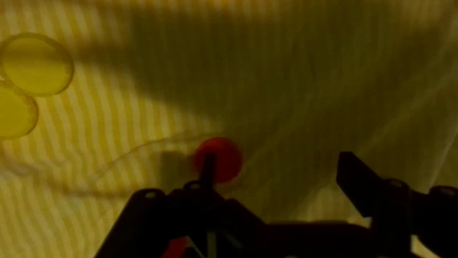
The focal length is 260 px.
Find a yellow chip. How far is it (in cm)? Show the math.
Position in the image: (35, 60)
Endpoints: (36, 34), (36, 95)
Size in pixels = 95 - 34 = 61 px
Real size ≈ 3.1 cm
Depth = focal length · real size / size in pixels = 260 · 3.1 / 61 = 13.2 cm
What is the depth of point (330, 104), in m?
0.167
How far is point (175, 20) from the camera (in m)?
0.142
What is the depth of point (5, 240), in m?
0.167
